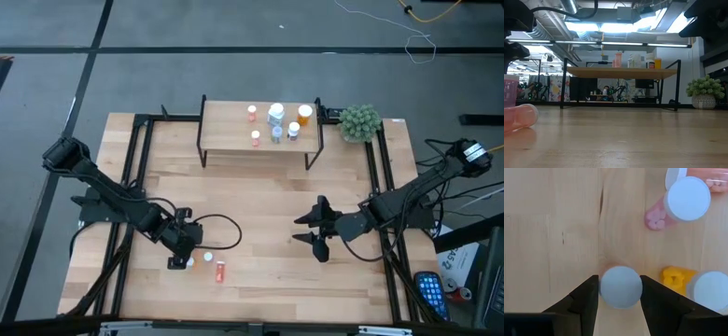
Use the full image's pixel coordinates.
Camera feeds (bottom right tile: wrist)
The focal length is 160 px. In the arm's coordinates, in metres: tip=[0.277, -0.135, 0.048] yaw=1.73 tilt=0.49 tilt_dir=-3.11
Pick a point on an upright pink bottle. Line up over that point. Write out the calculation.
Upright pink bottle: at (620, 287)
Spot straight below the gripper: (618, 285)
Error right in the image ≈ 0.001 m
Error up in the image ≈ -0.001 m
Image right, in the arm's axes = (cos(yaw), sin(yaw)) = (cos(1.73), sin(1.73)) = (-0.159, 0.987)
Image up, in the arm's axes = (-sin(yaw), cos(yaw)) = (-0.987, -0.159)
Move = error right · image right + error up · image up = 0.001 · (-0.159, 0.987) + (-0.001) · (-0.987, -0.159) = (0.001, 0.001) m
Target = tip + move = (0.277, -0.135) + (0.001, 0.001) = (0.278, -0.134) m
Length of the move = √(0.001² + 0.001²) = 0.001 m
Lined up before the move (within 0.02 m)? 0.001 < 0.02, so yes
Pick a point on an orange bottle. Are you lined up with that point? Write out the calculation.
Orange bottle: at (712, 291)
Spot straight below the gripper: (618, 285)
Error right in the image ≈ 0.060 m
Error up in the image ≈ -0.005 m
Image right, in the arm's axes = (cos(yaw), sin(yaw)) = (cos(1.73), sin(1.73)) = (-0.159, 0.987)
Image up, in the arm's axes = (-sin(yaw), cos(yaw)) = (-0.987, -0.159)
Move = error right · image right + error up · image up = 0.060 · (-0.159, 0.987) + (-0.005) · (-0.987, -0.159) = (-0.005, 0.060) m
Target = tip + move = (0.277, -0.135) + (-0.005, 0.060) = (0.272, -0.075) m
Length of the move = √((-0.005)² + 0.060²) = 0.060 m
Lined up (within 0.02 m)? 0.060 ≥ 0.02, so no
